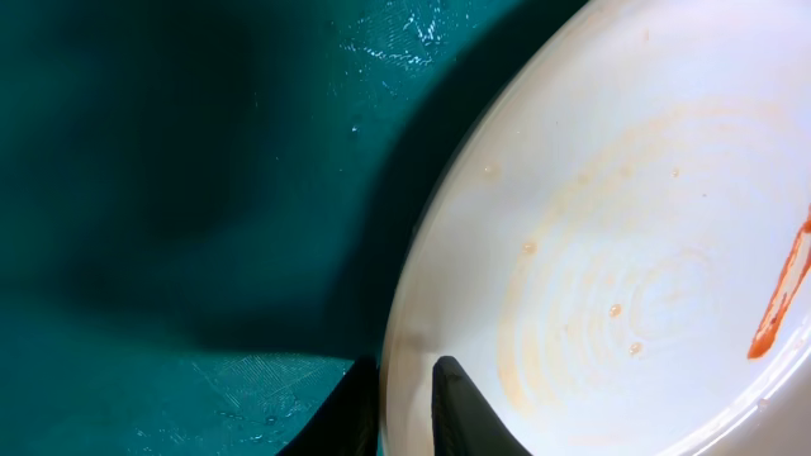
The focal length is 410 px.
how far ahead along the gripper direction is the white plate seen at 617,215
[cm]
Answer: Approx. 2.8 cm.
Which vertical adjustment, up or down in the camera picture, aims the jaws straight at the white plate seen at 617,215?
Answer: Up.
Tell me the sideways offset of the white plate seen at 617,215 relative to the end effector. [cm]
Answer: Right 5.6 cm.
